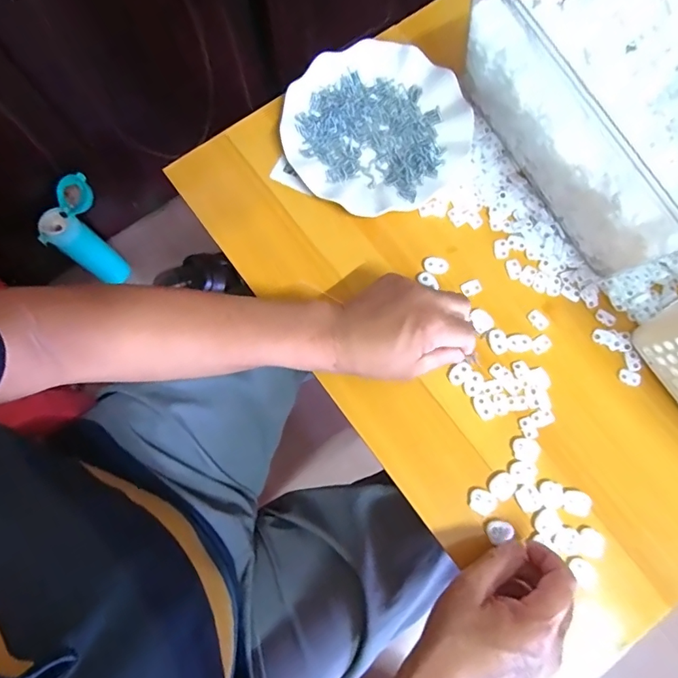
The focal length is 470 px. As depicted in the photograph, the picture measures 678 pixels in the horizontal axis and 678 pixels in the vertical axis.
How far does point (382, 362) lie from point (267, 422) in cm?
23.1

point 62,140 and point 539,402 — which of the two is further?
point 62,140

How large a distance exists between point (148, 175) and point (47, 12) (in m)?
0.30

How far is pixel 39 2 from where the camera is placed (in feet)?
1.90

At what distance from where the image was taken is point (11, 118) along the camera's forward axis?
2.242 feet

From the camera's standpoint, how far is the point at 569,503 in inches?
15.58

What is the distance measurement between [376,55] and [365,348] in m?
0.32

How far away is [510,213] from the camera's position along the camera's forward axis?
1.516 ft

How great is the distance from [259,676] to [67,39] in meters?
0.80

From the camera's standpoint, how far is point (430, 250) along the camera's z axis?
1.491ft

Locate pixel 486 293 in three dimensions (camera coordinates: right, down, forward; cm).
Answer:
(14.0, -4.3, 44.6)

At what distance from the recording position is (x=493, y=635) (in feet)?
1.02

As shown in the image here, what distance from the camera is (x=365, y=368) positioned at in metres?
0.38

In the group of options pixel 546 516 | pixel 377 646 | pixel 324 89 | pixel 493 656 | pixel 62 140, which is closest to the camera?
pixel 493 656

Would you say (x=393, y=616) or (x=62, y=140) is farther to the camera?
(x=62, y=140)

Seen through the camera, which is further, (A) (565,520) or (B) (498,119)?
(B) (498,119)

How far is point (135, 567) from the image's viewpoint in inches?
13.08

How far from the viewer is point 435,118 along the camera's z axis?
1.572 feet

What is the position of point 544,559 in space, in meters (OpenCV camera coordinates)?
(0.157, 0.168, 0.350)

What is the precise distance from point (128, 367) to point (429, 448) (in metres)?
0.26

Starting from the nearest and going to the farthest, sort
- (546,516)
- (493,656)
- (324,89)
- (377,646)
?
(493,656) < (546,516) < (377,646) < (324,89)

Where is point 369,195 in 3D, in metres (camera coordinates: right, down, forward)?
(0.029, -0.140, 0.458)

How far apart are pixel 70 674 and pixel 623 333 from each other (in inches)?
18.92
